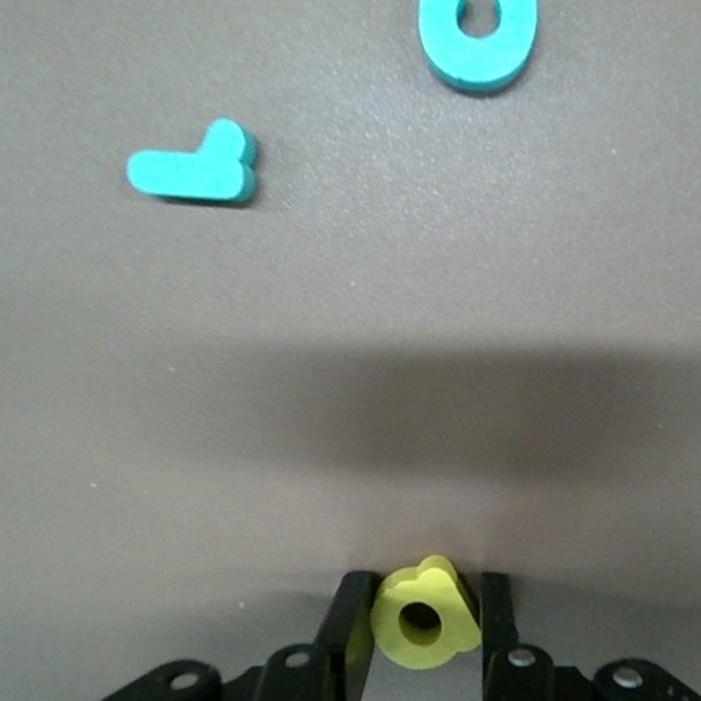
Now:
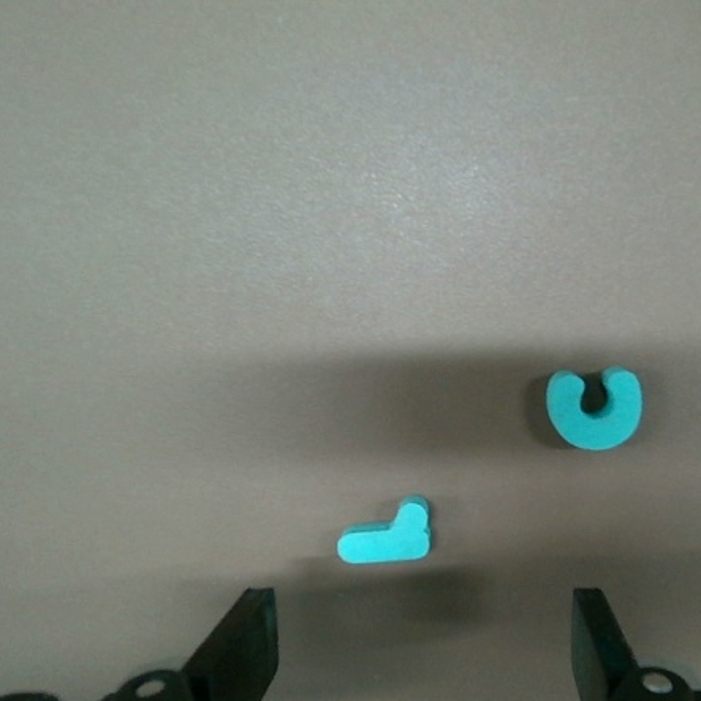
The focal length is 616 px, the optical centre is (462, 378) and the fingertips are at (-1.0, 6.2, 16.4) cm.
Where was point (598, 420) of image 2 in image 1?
[479, 39]
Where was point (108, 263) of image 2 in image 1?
out of view
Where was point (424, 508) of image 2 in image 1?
[242, 131]
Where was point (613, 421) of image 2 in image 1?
[498, 42]
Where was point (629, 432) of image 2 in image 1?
[517, 61]
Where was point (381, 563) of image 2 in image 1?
[181, 198]
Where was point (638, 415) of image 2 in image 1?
[530, 36]
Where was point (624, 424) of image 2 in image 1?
[512, 48]
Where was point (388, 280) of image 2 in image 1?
out of view
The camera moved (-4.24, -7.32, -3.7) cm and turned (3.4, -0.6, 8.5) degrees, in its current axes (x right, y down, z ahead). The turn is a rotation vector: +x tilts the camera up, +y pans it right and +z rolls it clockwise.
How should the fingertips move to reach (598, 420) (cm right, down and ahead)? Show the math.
Match in image 1: (479, 39)
Lens distortion: small
Without the rotation = (479, 39) rotated by (-3.4, 0.6, -8.5) degrees = (439, 86)
Disparity in y = 86 - 420 = -334 px
Pixels from centre = 86 - 378 = -292 px
Depth = (focal length * move down - pixels from centre * move ahead) / disparity = (616 * (-7.32) - (-292) * (-3.7)) / (-334) = (-4509.12 - 1080.4) / (-334) = -5589.52 / (-334) = 16.7 cm
Right of the camera = (x - centre x) * depth / focal length = (598 - 462) * 16.7 / 616 = 3.7 cm
Down from the camera = (y - centre y) * depth / focal length = (420 - 378) * 16.7 / 616 = 1.1 cm
From the fingertips = (right, down, depth) - fingertips = (3.7, 1.1, 16.7) - (-1.0, 6.2, 16.4) = (4.7, -5.1, 0.3) cm
If I closed now, would that point be between the fingertips? no
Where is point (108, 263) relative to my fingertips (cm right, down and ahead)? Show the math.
Match in image 1: out of view, so can't triangulate
Depth ~ 16.6 cm
Right of the camera = (x - centre x) * depth / focal length = (108 - 462) * 16.6 / 616 = -9.5 cm
Down from the camera = (y - centre y) * depth / focal length = (263 - 378) * 16.6 / 616 = -3.1 cm
From the fingertips = (right, down, depth) - fingertips = (-9.5, -3.1, 16.6) - (-1.0, 6.2, 16.4) = (-8.5, -9.3, 0.2) cm
If I closed now, would that point be between the fingertips? no
